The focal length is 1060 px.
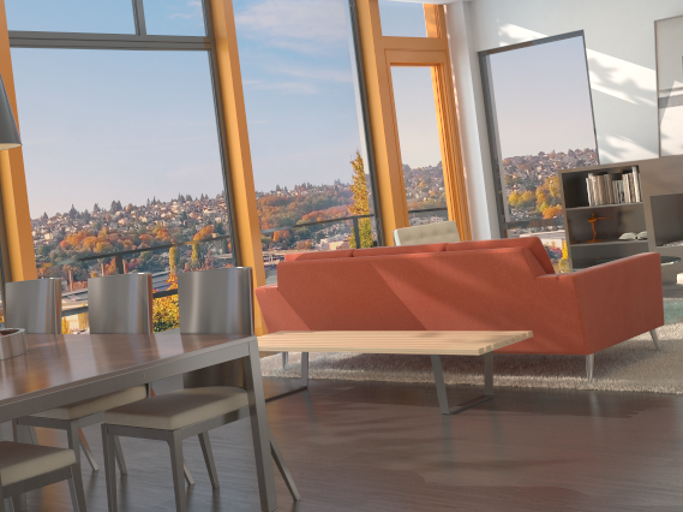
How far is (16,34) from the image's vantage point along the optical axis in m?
8.21

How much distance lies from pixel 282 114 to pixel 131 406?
6.11 metres

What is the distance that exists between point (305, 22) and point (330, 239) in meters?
2.17

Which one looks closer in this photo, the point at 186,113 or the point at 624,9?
the point at 186,113

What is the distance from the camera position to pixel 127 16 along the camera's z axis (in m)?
8.97

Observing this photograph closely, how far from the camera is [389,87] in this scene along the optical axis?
11021 mm

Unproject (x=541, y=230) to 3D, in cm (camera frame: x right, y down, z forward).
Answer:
(219, -28, 1155)

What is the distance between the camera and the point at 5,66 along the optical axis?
7.96 meters

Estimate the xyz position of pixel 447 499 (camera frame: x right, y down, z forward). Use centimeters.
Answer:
(41, 94, 420)

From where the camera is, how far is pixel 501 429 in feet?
17.0

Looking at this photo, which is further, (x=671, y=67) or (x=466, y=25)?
(x=466, y=25)

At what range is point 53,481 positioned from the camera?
12.2ft

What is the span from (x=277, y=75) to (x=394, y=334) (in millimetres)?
4524

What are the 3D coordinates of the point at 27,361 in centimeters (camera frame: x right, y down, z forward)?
(-126, 42, 442)

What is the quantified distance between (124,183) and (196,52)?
56.2 inches

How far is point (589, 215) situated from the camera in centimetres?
1076

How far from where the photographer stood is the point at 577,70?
1096 centimetres

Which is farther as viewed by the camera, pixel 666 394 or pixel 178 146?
pixel 178 146

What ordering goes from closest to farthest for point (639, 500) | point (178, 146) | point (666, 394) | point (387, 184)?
point (639, 500), point (666, 394), point (178, 146), point (387, 184)

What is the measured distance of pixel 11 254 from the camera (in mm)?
8101

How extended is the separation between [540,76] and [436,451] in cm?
715

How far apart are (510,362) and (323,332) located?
119 centimetres

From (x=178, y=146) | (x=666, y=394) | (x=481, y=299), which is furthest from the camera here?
(x=178, y=146)
